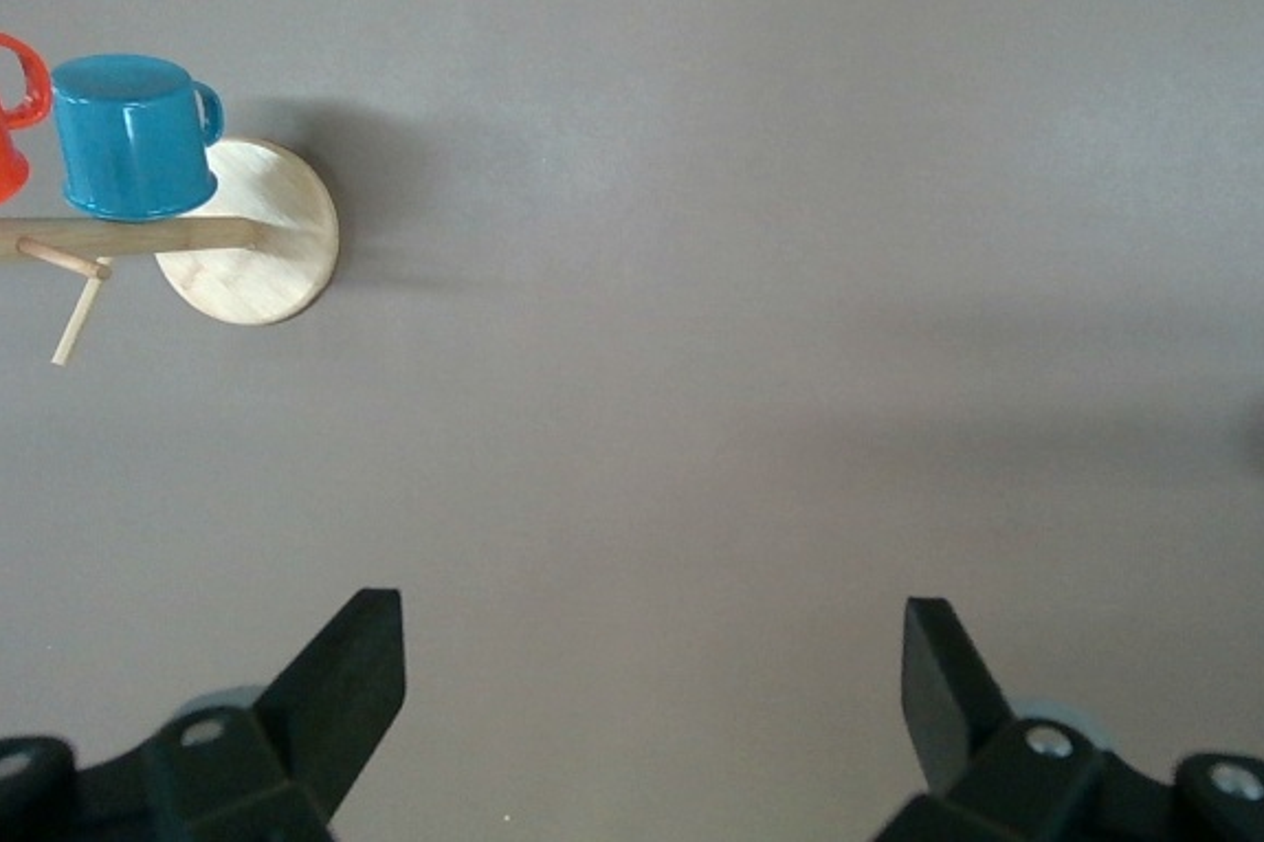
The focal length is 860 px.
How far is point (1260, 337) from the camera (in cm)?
59.7
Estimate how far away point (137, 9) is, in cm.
59.0
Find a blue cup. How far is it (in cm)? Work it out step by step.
Location: (137, 122)
Endpoints: (138, 56), (138, 220)
Size in pixels = 220 - 56 = 164 px
Actual size ≈ 9.0 cm
Depth = focal length × actual size / size in pixels = 860 × 9.0 / 164 = 47.2 cm
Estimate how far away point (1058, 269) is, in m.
0.59
